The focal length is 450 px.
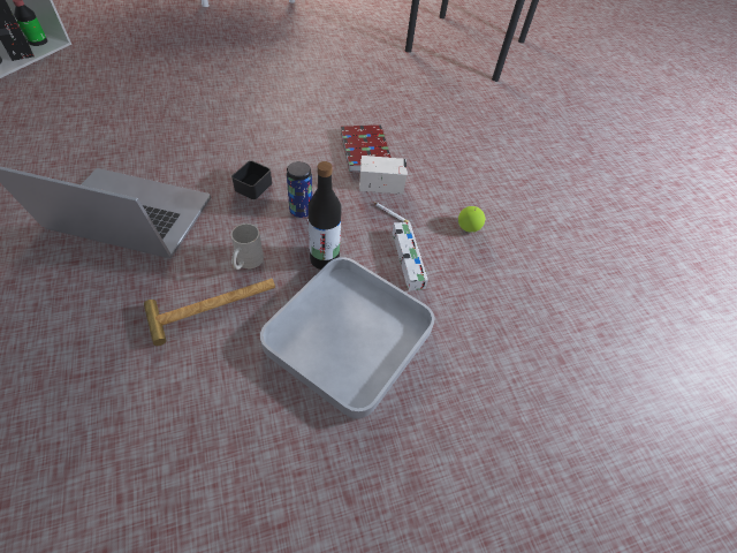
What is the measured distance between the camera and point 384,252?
3.890 feet

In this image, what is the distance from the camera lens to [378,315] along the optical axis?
106.4cm

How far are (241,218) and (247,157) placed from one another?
259 mm

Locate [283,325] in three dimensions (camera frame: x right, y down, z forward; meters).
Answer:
(-0.194, 0.112, 1.027)

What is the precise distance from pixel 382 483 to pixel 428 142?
3.513 ft

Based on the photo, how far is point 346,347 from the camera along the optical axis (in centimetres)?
100.6

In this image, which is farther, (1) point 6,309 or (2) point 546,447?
(1) point 6,309

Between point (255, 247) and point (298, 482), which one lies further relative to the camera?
point (255, 247)

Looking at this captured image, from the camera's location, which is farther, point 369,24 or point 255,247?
point 369,24

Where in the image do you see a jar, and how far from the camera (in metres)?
(298,188), 1.145 metres

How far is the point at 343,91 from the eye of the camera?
1.63m

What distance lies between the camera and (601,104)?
171.9 centimetres

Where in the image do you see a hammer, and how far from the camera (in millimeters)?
[196,308], 1013 millimeters

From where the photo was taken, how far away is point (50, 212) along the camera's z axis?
1062 mm

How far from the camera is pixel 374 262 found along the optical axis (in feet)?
3.82

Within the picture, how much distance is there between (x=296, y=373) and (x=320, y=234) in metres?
0.32

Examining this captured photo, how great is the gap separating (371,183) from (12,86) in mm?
1265

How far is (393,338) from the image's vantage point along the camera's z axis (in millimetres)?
1030

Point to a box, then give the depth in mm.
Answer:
[382, 174], 1269 mm

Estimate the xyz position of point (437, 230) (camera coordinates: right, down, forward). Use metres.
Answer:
(0.191, -0.127, 1.249)
